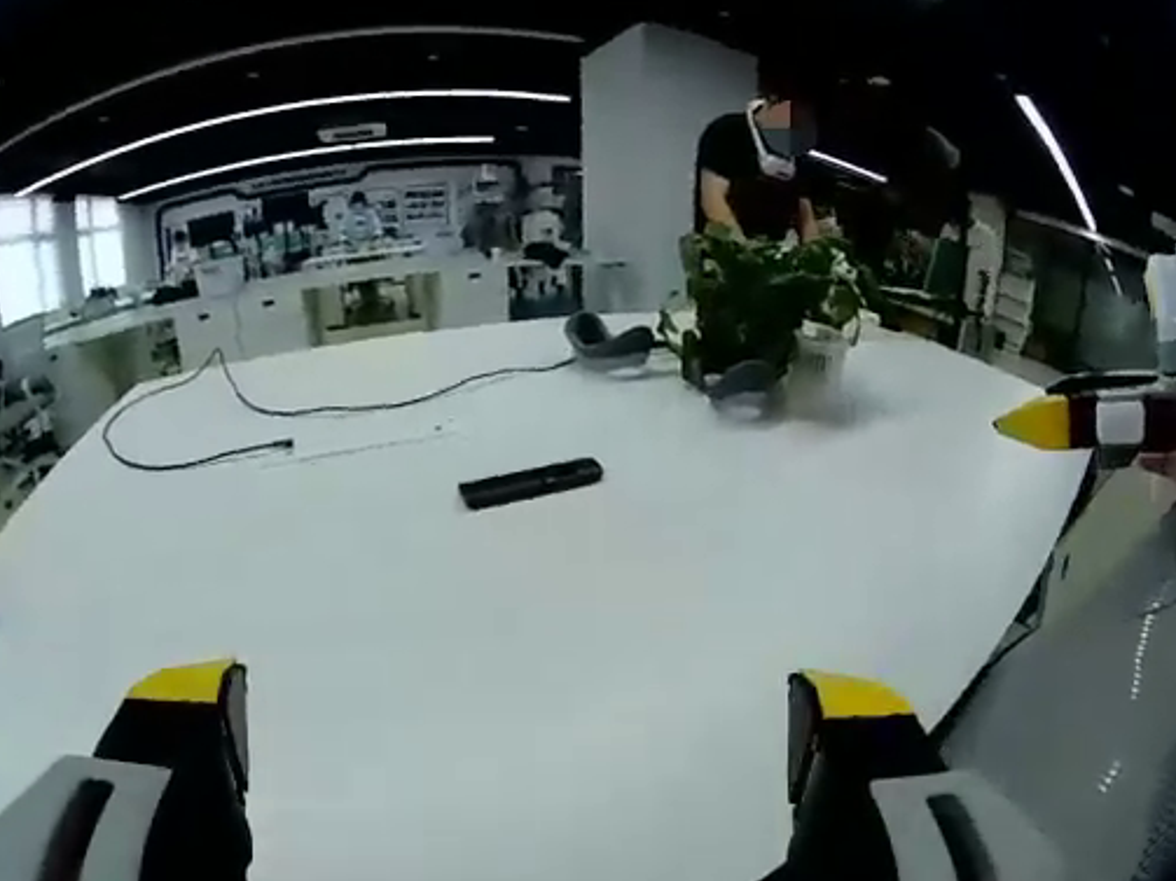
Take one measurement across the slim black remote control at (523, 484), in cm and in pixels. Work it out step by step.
Real size ≈ 15.1 cm
Edges: (462, 498), (602, 468)
Apparent size = √((602 − 462)² + (498 − 468)²) = 143 px
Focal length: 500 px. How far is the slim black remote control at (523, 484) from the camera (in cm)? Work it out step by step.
Distance = focal length × real size / apparent size = 500 × 15.1 / 143 = 52.8 cm
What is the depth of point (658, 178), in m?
2.593
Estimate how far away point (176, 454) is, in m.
0.589
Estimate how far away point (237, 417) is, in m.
0.709
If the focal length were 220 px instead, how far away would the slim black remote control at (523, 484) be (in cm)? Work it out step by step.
Distance = focal length × real size / apparent size = 220 × 15.1 / 143 = 23.2 cm
